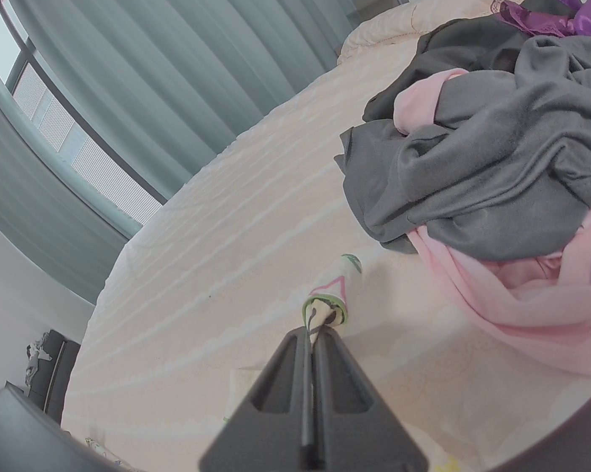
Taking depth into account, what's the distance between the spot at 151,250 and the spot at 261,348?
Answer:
Around 0.593 m, point to point.
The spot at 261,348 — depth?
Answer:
Estimated at 0.167 m.
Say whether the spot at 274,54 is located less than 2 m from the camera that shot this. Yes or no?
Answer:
yes
